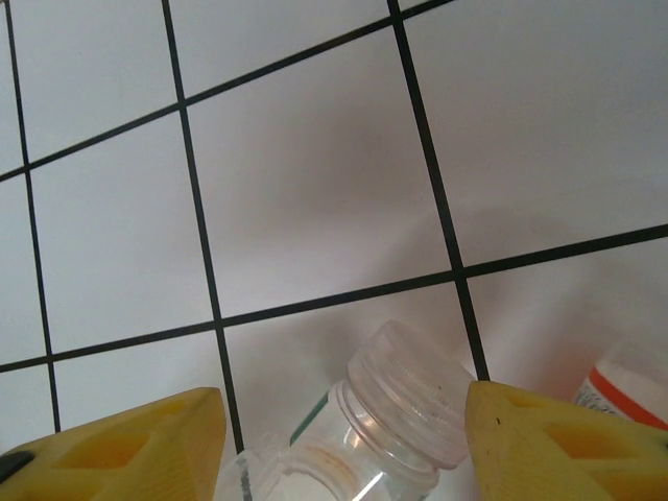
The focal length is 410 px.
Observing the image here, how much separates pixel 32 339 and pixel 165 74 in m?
0.148

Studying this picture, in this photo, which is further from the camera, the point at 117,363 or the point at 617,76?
the point at 117,363

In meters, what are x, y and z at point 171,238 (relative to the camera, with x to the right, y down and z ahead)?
(-0.072, -0.007, 0.183)

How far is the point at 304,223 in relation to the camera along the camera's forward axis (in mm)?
164

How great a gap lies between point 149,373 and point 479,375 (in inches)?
5.49

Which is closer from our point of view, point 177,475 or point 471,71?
point 177,475

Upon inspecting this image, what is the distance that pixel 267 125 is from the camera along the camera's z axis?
171 mm

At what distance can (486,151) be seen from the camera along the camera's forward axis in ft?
0.471

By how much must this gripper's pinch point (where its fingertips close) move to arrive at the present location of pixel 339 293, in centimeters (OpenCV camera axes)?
(0.0, -2.0, 6.5)

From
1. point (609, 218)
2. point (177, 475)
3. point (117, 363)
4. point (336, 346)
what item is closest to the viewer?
point (177, 475)

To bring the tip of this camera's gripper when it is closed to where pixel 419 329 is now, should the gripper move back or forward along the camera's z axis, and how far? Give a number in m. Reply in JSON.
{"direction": "forward", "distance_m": 0.054}

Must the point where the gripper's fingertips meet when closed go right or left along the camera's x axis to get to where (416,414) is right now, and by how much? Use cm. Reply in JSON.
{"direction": "right", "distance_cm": 2.3}

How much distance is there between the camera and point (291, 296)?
164mm

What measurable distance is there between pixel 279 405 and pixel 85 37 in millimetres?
204

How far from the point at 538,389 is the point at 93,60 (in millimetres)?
245

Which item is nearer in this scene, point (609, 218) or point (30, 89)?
point (609, 218)

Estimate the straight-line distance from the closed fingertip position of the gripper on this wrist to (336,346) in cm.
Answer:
6.4

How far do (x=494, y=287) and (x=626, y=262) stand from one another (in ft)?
0.132

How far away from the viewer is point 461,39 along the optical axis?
0.148 metres

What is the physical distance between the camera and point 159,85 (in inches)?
7.48

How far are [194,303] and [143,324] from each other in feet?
0.096

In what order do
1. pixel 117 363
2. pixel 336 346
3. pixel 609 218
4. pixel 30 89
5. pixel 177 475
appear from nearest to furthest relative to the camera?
pixel 177 475 → pixel 609 218 → pixel 336 346 → pixel 117 363 → pixel 30 89

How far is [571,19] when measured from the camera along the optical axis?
137mm

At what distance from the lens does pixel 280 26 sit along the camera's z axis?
17.2cm

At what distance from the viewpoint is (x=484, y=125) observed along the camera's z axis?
0.472ft

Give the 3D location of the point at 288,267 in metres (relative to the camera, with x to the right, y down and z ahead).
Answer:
(-0.018, 0.005, 0.165)

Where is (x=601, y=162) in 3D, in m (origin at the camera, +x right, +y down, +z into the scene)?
(0.087, -0.030, 0.132)
